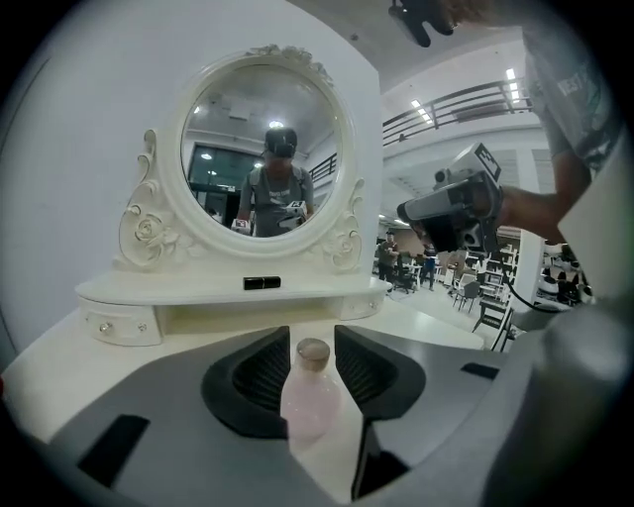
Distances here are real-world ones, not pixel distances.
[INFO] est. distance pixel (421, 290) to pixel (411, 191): 307 cm
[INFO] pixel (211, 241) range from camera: 28 cm
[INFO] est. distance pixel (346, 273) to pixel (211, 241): 39 cm
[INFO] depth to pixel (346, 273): 49 cm
